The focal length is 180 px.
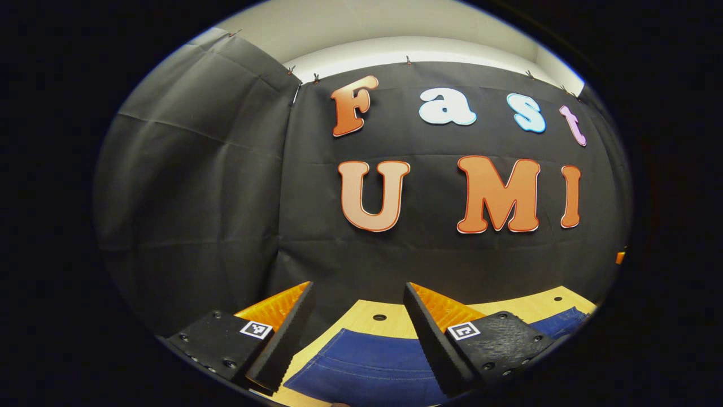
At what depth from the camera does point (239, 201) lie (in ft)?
2.19

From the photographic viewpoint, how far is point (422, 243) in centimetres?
68.5

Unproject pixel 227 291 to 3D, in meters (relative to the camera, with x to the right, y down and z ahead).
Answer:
(-0.585, 0.425, 0.549)

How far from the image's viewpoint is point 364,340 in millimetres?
481

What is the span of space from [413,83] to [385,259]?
92.0 cm

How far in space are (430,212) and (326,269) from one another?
581 mm

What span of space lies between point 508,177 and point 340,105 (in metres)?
0.82

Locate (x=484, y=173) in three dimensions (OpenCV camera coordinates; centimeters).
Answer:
(47.2, -14.5, 56.4)

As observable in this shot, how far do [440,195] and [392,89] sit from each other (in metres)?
0.58

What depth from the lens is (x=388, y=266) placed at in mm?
767

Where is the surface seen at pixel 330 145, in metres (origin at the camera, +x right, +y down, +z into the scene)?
(-0.144, -0.327, 0.798)

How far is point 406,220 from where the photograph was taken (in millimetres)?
706

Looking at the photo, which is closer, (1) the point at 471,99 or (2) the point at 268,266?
(1) the point at 471,99

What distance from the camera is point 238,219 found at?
2.181 ft

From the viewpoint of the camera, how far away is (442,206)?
0.64 meters

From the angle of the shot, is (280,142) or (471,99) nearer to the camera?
(471,99)

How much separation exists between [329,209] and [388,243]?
0.32m

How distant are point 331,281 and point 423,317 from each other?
2.822ft

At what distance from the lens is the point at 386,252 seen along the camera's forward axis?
0.76 metres

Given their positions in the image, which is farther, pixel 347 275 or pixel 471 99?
pixel 347 275

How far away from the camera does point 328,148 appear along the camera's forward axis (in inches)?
31.58
